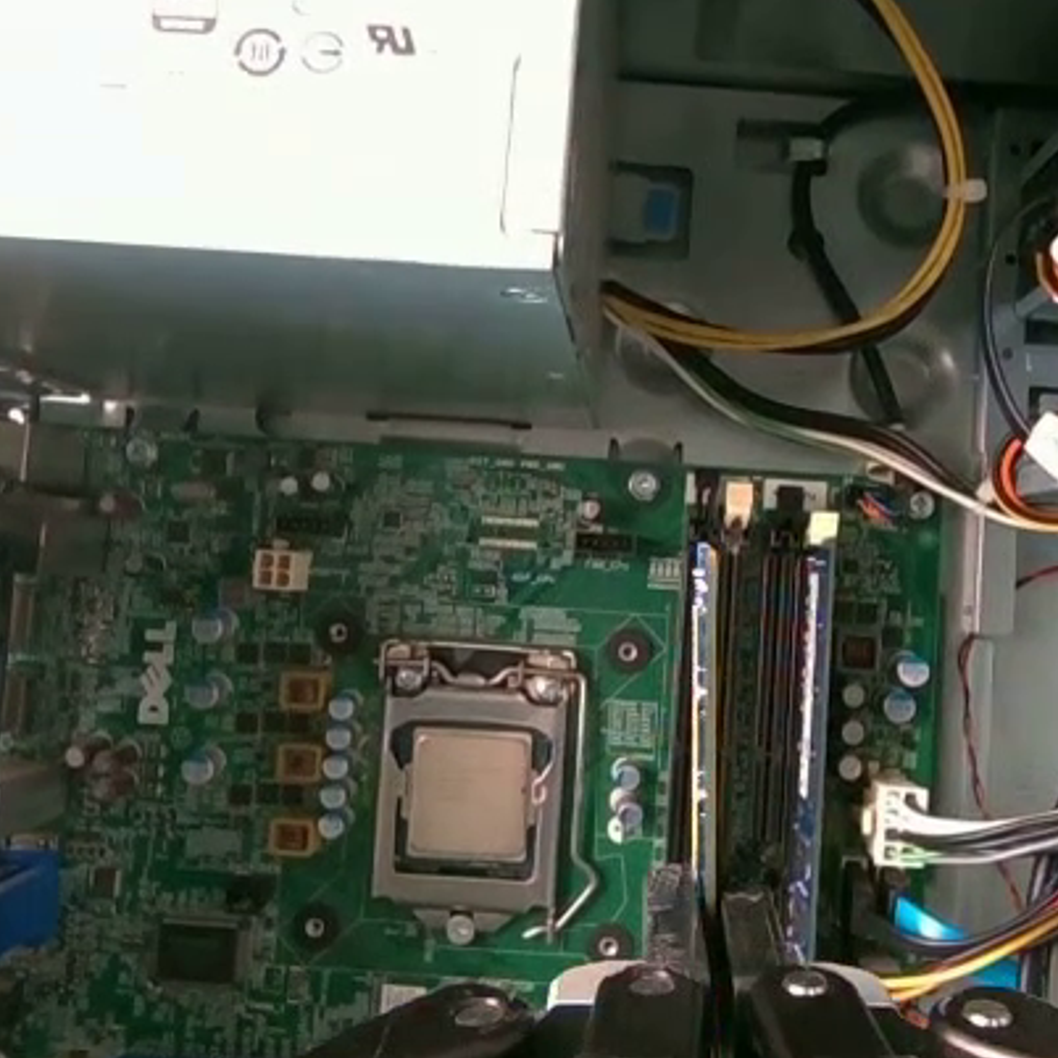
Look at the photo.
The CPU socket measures 2 inches across.
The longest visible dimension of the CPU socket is 3 inches.
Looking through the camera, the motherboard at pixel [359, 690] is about 10 inches away.
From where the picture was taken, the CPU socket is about 10 inches away.
